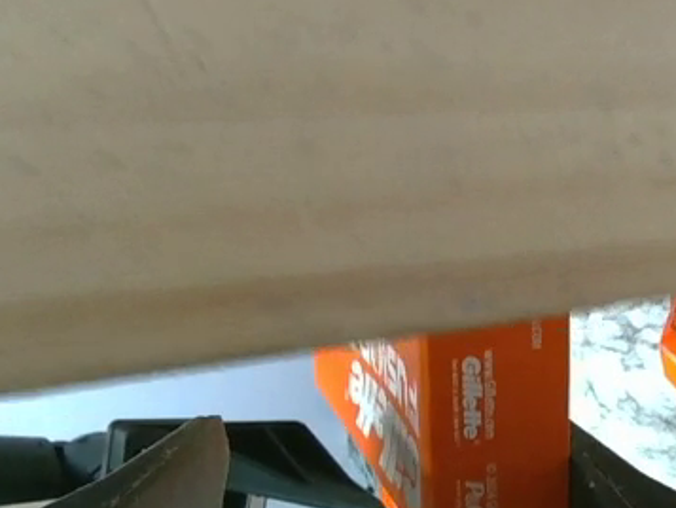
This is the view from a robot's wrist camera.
How much farther away does the point at (637, 419) sit than the point at (294, 150) in mm? Roughly is fine. Just the number.
372
Relative to the camera, is the point at (550, 59) farther off than the point at (584, 342)?
No
how much behind the point at (171, 105) is the point at (411, 364)
Give it in mm. Roughly is fine. Just the number.
51
Does the gap between the lens and the point at (589, 253) exceed 39 mm?
Yes
